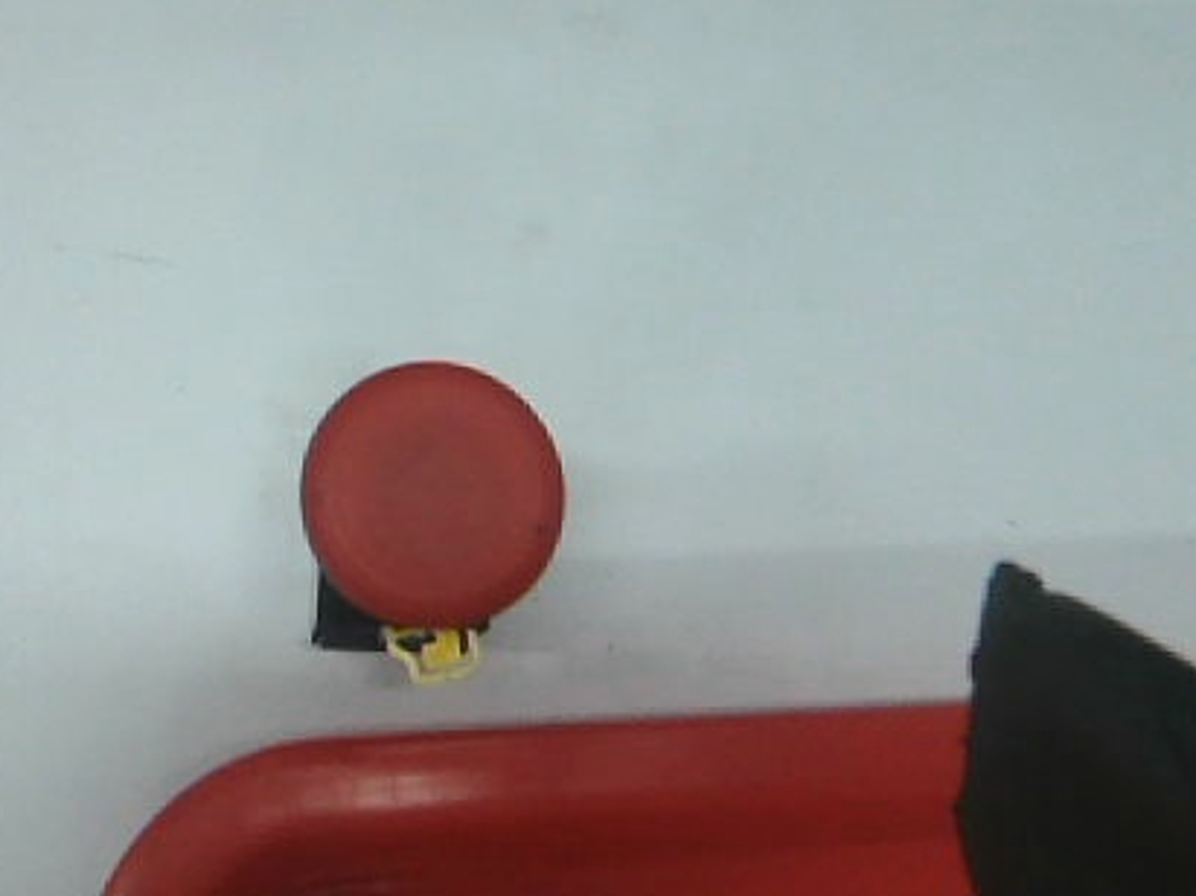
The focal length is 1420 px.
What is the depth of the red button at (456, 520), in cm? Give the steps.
True size ≈ 3.8 cm
Opposite edges: (304, 520), (563, 520)
Size in pixels = 563 - 304 = 259 px
Distance from the camera = focal length × true size / size in pixels = 1420 × 3.8 / 259 = 20.8 cm
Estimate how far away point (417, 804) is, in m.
0.24
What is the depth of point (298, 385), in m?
0.29
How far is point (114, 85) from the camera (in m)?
0.30
